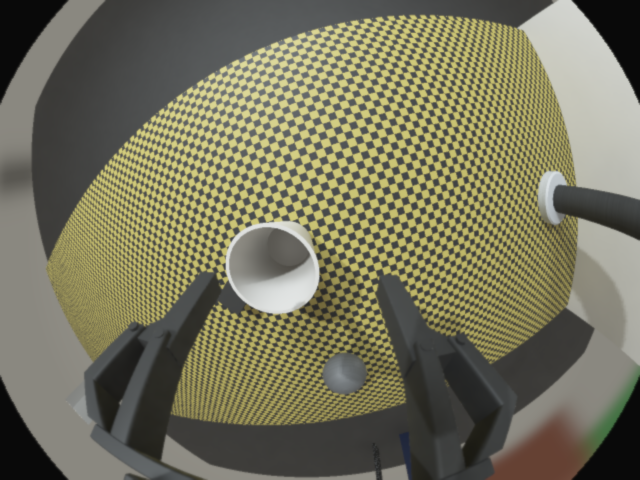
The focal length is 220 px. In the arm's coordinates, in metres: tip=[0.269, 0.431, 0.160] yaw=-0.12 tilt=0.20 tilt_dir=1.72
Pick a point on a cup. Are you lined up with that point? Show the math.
Cup: pixel (273, 266)
Where the gripper would land: (308, 249)
Gap right in the image ≈ -0.046 m
Gap up in the image ≈ -0.041 m
Image right, in the arm's axes = (cos(yaw), sin(yaw)) = (cos(-0.12), sin(-0.12)) = (0.993, -0.120)
Image up, in the arm's axes = (-sin(yaw), cos(yaw)) = (0.120, 0.993)
Move = gap right × image right + gap up × image up = -0.046 × (0.993, -0.120) + (-0.041) × (0.120, 0.993) = (-0.051, -0.035) m
Goal = tip + move = (0.269, 0.431) + (-0.051, -0.035) = (0.218, 0.396) m
Distance to move = √((-0.051)² + (-0.035)²) = 0.062 m
Lined up (within 0.02 m)? 0.062 ≥ 0.02, so no
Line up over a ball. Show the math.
Ball: pixel (344, 373)
Where the gripper would land: (308, 249)
Gap right in the image ≈ 0.040 m
Gap up in the image ≈ -0.172 m
Image right, in the arm's axes = (cos(yaw), sin(yaw)) = (cos(-0.12), sin(-0.12)) = (0.993, -0.120)
Image up, in the arm's axes = (-sin(yaw), cos(yaw)) = (0.120, 0.993)
Move = gap right × image right + gap up × image up = 0.040 × (0.993, -0.120) + (-0.172) × (0.120, 0.993) = (0.019, -0.176) m
Goal = tip + move = (0.269, 0.431) + (0.019, -0.176) = (0.288, 0.255) m
Distance to move = √(0.019² + (-0.176)²) = 0.177 m
Lined up before the move (within 0.02 m)? 0.177 ≥ 0.02, so no
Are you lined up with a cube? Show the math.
Cube: pixel (231, 299)
Where the gripper would land: (308, 249)
Gap right in the image ≈ -0.098 m
Gap up in the image ≈ -0.079 m
Image right, in the arm's axes = (cos(yaw), sin(yaw)) = (cos(-0.12), sin(-0.12)) = (0.993, -0.120)
Image up, in the arm's axes = (-sin(yaw), cos(yaw)) = (0.120, 0.993)
Move = gap right × image right + gap up × image up = -0.098 × (0.993, -0.120) + (-0.079) × (0.120, 0.993) = (-0.107, -0.067) m
Goal = tip + move = (0.269, 0.431) + (-0.107, -0.067) = (0.162, 0.364) m
Distance to move = √((-0.107)² + (-0.067)²) = 0.126 m
Lined up (within 0.02 m)? 0.126 ≥ 0.02, so no
